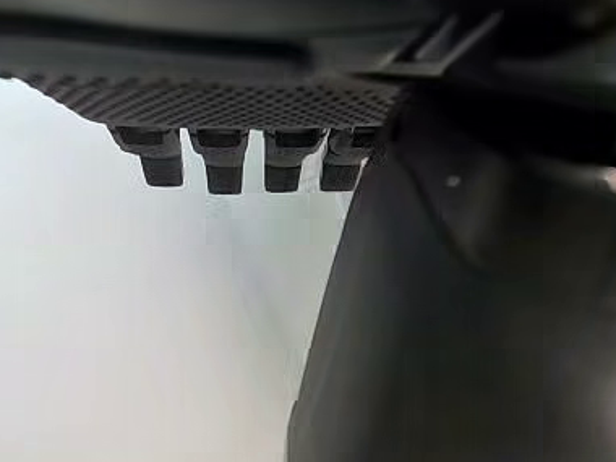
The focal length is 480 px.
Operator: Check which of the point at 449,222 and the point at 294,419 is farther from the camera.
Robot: the point at 294,419
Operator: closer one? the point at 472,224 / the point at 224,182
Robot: the point at 472,224
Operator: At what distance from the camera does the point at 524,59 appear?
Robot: 0.051 metres
